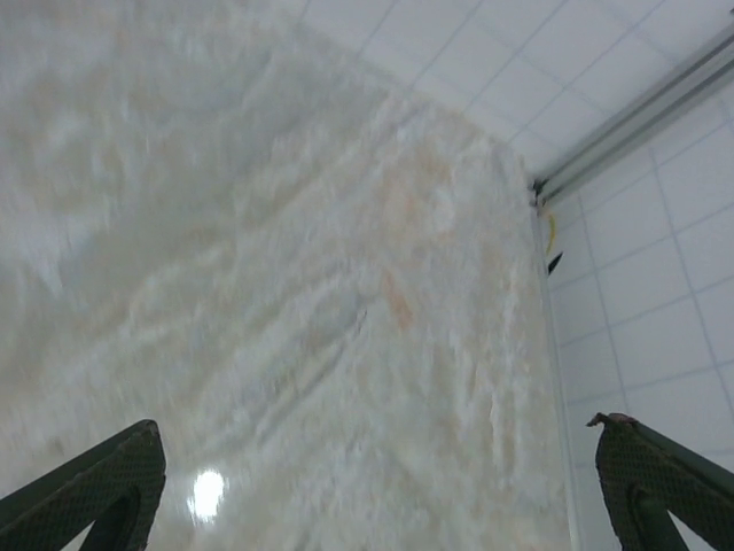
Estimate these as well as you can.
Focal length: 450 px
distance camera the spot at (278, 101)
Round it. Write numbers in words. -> Forty-two centimetres.
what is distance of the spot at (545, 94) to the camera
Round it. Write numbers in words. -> Fifty-three centimetres.
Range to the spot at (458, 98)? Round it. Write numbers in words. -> Fifty-five centimetres.
